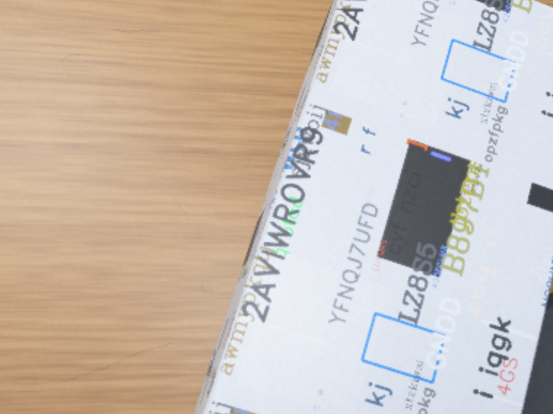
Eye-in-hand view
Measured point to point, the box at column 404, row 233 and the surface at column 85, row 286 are 0.121 meters apart.
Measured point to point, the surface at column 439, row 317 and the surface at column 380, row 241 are 0.026 meters apart.
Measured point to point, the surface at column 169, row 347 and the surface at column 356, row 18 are 0.132 meters apart.
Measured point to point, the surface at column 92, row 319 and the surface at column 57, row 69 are 0.094 meters apart.
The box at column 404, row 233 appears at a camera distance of 0.179 meters.
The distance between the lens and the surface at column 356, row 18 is 0.188 meters.
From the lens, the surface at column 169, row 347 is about 0.238 meters away.
